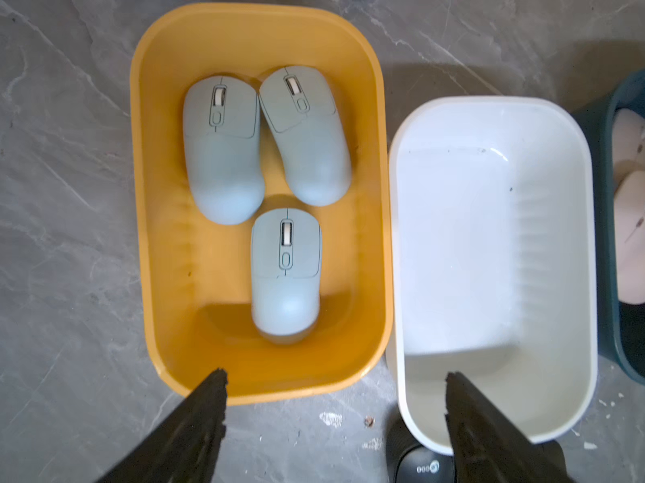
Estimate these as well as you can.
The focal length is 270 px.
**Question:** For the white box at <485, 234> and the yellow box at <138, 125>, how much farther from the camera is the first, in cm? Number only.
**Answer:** 9.2

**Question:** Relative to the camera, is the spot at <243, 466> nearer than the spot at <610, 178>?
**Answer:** no

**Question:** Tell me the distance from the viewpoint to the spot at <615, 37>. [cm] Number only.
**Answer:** 27.0

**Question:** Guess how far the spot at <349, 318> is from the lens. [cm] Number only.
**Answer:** 24.6

